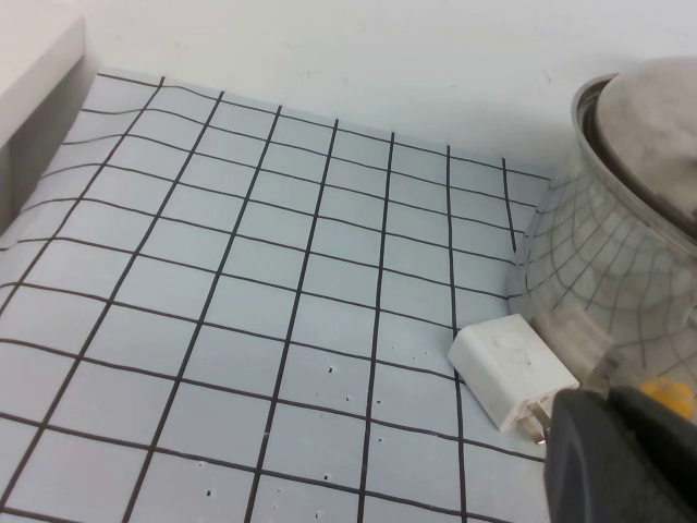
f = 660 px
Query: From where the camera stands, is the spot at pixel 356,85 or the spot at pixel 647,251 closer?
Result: The spot at pixel 647,251.
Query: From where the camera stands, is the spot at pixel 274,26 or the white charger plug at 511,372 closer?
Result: The white charger plug at 511,372.
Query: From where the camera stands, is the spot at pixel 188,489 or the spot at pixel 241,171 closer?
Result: The spot at pixel 188,489.
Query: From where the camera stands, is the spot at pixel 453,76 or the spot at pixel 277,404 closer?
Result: The spot at pixel 277,404.
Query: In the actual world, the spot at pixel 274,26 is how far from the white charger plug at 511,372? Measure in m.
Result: ~0.337 m.
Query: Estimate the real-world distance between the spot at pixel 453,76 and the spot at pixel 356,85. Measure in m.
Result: ~0.080 m.
